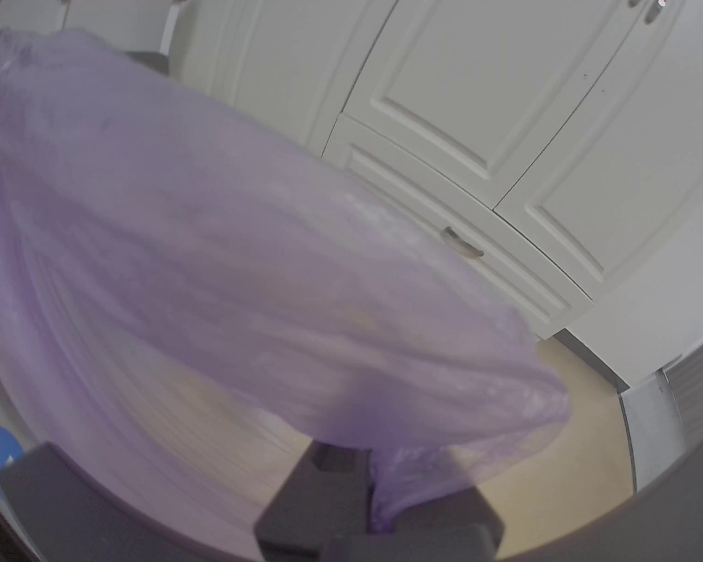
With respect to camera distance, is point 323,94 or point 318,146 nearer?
point 323,94

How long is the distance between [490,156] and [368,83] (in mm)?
292

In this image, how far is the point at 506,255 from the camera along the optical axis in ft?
1.59

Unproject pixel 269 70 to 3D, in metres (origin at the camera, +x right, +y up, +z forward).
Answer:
(-0.217, 0.509, 0.444)

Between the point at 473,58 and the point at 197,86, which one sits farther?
the point at 197,86

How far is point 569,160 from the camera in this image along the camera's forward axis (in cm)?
31.5

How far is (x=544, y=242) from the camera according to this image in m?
0.43

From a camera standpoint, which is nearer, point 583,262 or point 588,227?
point 588,227

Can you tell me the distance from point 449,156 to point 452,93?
0.13 m

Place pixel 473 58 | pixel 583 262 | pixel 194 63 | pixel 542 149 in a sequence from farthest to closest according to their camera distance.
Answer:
pixel 194 63
pixel 583 262
pixel 542 149
pixel 473 58

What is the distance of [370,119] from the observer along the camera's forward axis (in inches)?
17.25

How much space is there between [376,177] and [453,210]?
0.628 ft

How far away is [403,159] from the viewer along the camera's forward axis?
0.46 m

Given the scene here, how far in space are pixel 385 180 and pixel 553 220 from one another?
0.39 m

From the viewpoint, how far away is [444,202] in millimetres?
479

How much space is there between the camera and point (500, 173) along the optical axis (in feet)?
1.30

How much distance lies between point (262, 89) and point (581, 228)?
0.84 metres

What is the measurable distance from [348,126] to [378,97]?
9.3 cm

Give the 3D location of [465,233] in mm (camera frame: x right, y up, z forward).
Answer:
(260, 105, 499)

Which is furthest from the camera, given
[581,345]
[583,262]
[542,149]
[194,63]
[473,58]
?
[581,345]

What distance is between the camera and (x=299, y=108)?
483 mm

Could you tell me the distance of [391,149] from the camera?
460mm

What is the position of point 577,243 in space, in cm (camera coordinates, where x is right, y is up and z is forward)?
(50.4, 7.1, 39.6)
